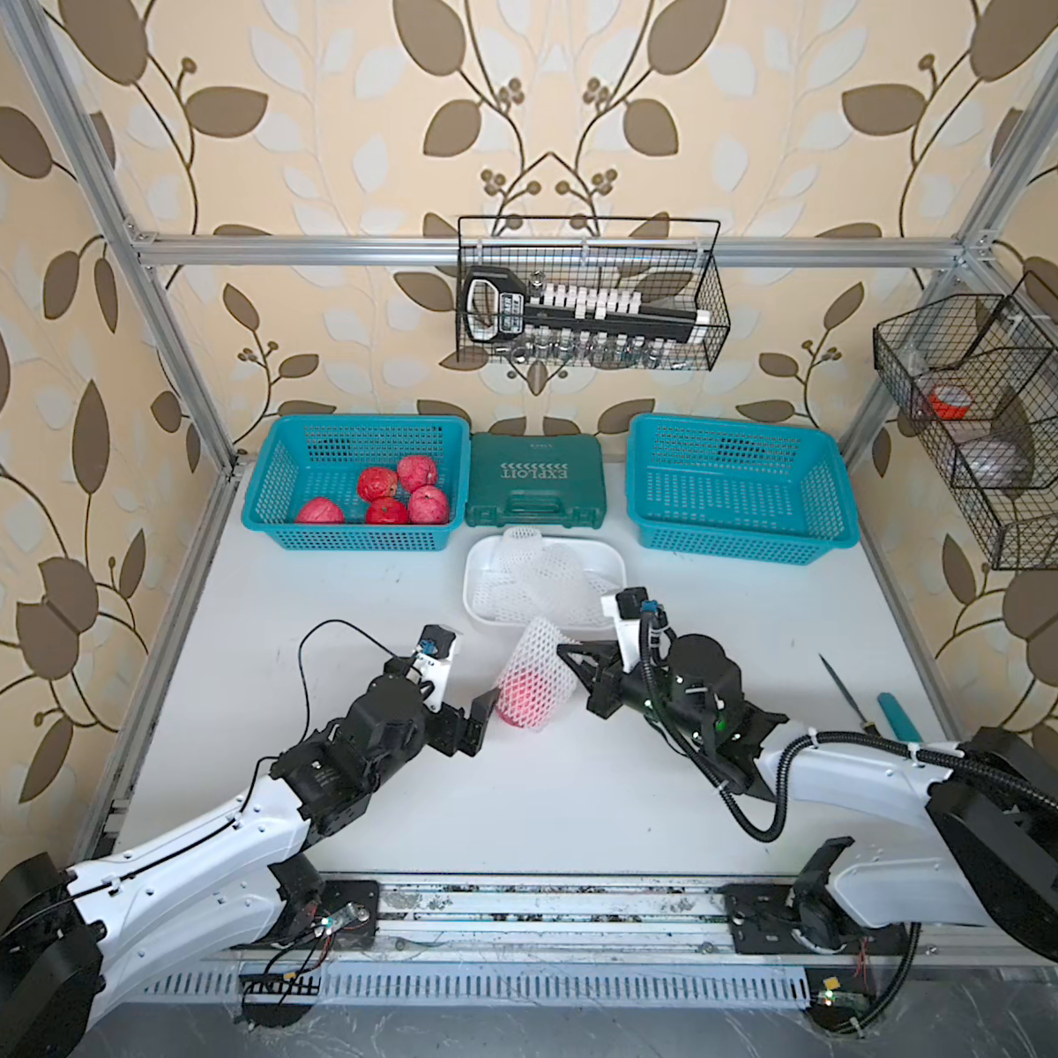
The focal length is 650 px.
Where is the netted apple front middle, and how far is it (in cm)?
(377, 483), 112.0 cm
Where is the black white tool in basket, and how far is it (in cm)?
(542, 320), 87.1 cm
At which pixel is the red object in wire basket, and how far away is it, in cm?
(949, 402), 82.2 cm
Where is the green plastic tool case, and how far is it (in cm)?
(514, 480), 114.0 cm
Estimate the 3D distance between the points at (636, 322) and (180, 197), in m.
0.647
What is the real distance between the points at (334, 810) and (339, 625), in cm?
18.5
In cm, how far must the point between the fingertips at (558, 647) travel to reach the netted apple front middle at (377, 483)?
47.0
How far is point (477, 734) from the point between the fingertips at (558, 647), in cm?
15.6
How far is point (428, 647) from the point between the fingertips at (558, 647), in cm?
19.7
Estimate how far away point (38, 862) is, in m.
0.449
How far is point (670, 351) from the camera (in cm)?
88.7
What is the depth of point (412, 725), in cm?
63.9
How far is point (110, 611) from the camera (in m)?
0.928
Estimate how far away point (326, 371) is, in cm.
112.0
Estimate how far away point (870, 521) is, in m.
1.193
